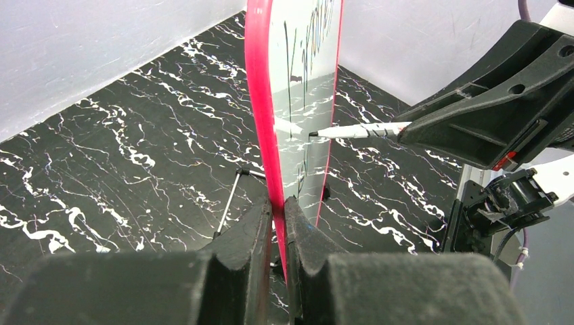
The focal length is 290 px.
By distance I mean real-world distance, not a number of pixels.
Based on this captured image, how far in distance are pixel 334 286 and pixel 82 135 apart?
0.585 meters

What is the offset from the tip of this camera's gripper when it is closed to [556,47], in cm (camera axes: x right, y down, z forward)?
(18.3, -9.6, 4.1)

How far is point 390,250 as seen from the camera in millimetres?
507

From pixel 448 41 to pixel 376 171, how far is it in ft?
1.123

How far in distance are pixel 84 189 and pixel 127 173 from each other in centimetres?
6.5

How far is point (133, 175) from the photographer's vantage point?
47.8cm

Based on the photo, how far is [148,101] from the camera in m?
0.570

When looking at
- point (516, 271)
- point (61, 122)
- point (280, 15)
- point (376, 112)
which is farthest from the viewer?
point (376, 112)

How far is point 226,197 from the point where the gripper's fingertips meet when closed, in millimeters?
358

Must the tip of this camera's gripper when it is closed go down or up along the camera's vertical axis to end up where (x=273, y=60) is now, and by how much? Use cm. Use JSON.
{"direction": "up", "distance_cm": 5.1}

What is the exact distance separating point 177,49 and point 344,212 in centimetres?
52.0

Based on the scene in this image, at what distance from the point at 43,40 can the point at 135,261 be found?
0.581 metres

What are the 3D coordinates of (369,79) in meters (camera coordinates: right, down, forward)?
(0.235, -0.229, 0.779)

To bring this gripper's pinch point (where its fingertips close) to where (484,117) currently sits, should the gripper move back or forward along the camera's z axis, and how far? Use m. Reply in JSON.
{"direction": "forward", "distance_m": 0.067}

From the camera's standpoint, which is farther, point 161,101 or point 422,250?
point 161,101

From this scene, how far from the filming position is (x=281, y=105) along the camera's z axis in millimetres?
112

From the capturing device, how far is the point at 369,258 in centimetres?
3.3

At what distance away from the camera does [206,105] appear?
0.598 metres

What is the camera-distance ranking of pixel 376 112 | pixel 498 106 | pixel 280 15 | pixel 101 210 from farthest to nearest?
pixel 376 112 → pixel 101 210 → pixel 498 106 → pixel 280 15

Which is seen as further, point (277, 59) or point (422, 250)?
point (422, 250)

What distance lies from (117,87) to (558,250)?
94.8 centimetres

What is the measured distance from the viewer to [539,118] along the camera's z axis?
208mm

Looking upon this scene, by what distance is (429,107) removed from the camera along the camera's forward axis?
8.79 inches

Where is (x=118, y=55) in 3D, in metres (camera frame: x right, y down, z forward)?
(-0.320, -0.214, 0.567)

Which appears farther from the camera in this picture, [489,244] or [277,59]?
[489,244]

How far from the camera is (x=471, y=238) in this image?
545 millimetres

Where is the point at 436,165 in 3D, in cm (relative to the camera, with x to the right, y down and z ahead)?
(34.6, 0.0, 65.1)
